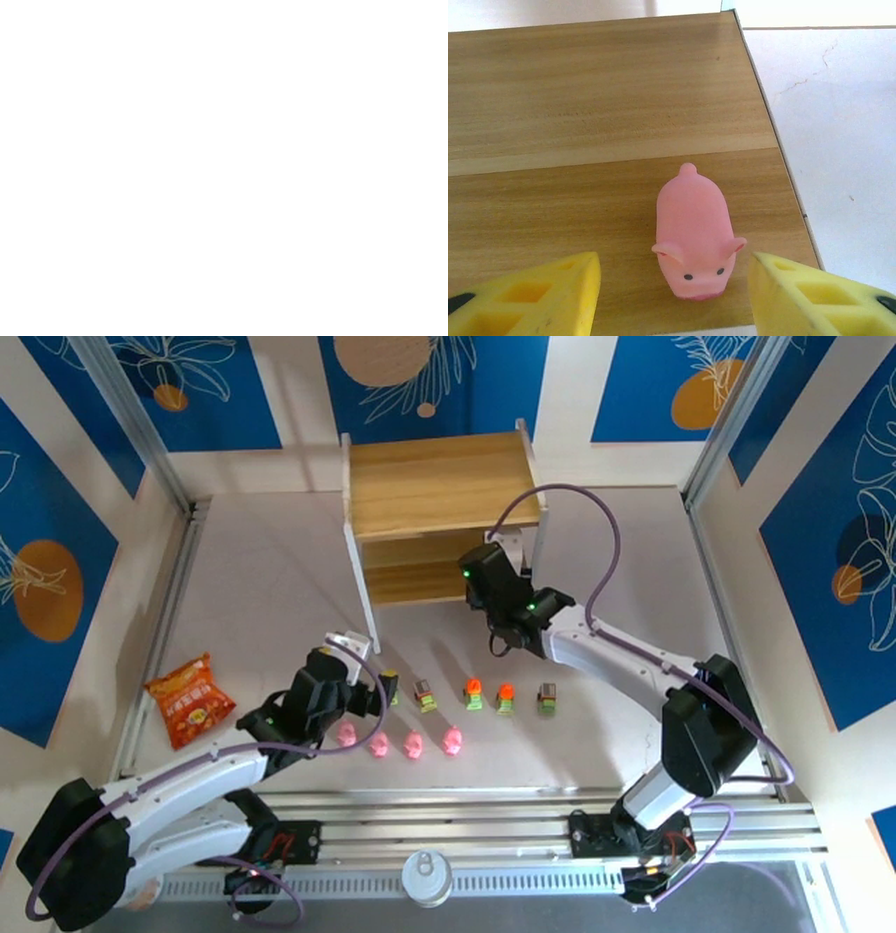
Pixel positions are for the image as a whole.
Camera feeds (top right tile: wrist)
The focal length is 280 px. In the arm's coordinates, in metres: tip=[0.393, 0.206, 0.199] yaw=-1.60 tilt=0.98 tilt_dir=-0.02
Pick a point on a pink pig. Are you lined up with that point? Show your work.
Pink pig: pixel (696, 235)
Going straight down, the gripper lands at: (674, 266)
Offset right in the image ≈ 0.008 m
Offset up in the image ≈ 0.010 m
Image right, in the arm's axes = (cos(yaw), sin(yaw)) = (cos(-1.60), sin(-1.60)) = (-0.029, -1.000)
Image up, in the arm's axes = (-sin(yaw), cos(yaw)) = (1.000, -0.029)
Move = offset right * image right + offset up * image up = 0.008 * (-0.029, -1.000) + 0.010 * (1.000, -0.029) = (0.010, -0.008) m
Goal = tip + move = (0.393, 0.206) + (0.010, -0.008) = (0.403, 0.198) m
Length of the move = sqrt(0.010^2 + (-0.008)^2) = 0.013 m
Lined up (within 0.02 m)? 0.013 < 0.02, so yes
